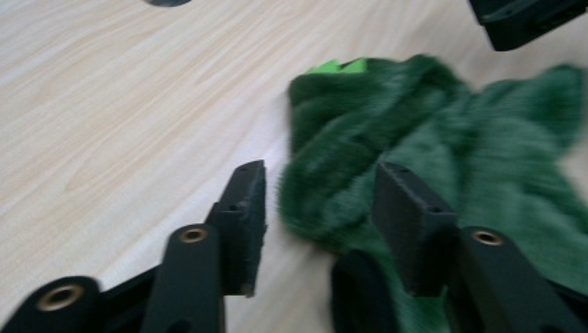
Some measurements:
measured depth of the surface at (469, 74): 23.0 cm
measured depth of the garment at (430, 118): 16.4 cm
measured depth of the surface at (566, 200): 12.9 cm
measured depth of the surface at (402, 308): 11.4 cm
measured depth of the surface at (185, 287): 5.4 cm
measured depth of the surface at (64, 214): 15.8 cm
